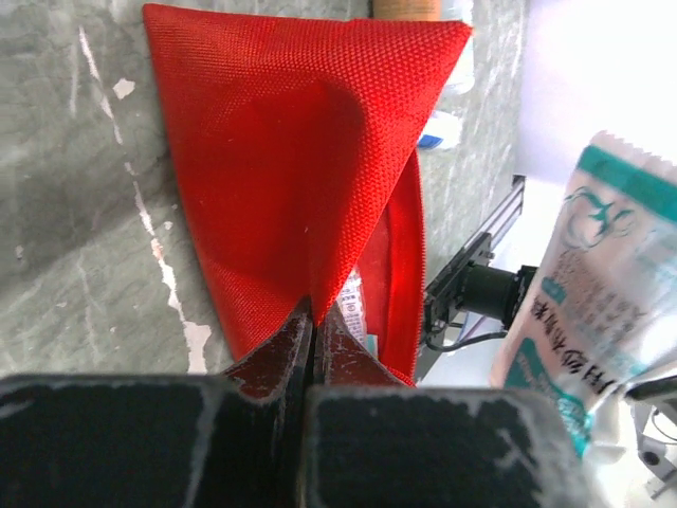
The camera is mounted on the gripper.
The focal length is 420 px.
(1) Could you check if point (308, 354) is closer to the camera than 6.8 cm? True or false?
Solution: false
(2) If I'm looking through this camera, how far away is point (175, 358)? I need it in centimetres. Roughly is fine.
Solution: 21
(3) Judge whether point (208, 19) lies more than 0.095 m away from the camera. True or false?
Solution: true
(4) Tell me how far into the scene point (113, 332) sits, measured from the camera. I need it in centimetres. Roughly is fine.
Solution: 18
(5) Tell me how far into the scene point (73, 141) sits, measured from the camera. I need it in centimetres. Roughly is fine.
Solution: 15
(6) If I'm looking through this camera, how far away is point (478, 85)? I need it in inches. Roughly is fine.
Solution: 18
